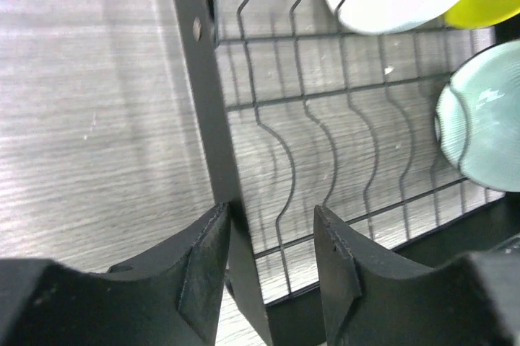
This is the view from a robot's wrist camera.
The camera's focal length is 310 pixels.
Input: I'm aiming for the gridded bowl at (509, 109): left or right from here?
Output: Right, judging by the image.
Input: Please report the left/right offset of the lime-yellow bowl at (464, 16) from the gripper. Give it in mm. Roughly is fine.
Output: About 152 mm right.
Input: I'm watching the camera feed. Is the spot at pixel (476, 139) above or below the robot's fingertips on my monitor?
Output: The spot at pixel (476, 139) appears above the robot's fingertips in the frame.
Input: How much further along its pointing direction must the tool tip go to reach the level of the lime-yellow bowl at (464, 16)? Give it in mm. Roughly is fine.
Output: 172 mm more.
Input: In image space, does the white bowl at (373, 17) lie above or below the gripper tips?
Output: The white bowl at (373, 17) appears above the gripper tips in the photo.
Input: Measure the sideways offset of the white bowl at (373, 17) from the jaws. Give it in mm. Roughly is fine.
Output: Roughly 68 mm right for the white bowl at (373, 17).
